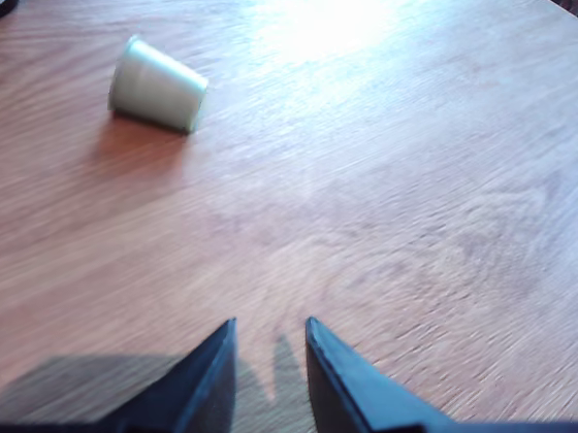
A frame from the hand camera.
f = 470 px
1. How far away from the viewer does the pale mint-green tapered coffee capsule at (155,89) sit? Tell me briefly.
It's about 20.6 cm away.
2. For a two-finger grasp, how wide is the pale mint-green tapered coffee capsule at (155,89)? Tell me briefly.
About 3.9 cm.
